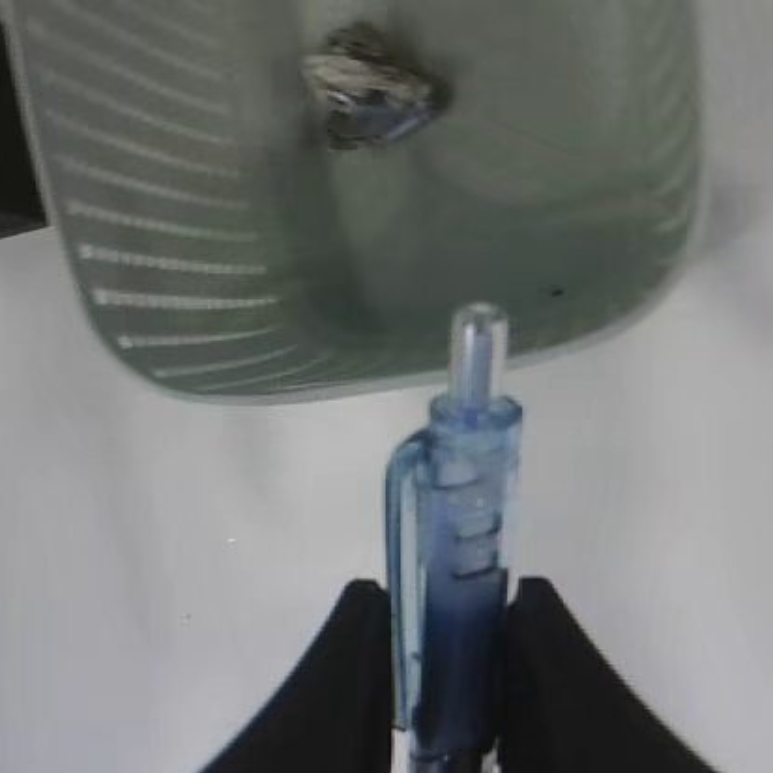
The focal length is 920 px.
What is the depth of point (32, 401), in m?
0.330
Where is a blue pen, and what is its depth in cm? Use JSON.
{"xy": [453, 476], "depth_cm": 10.0}
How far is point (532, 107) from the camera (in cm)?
27.5
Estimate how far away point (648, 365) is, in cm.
27.4
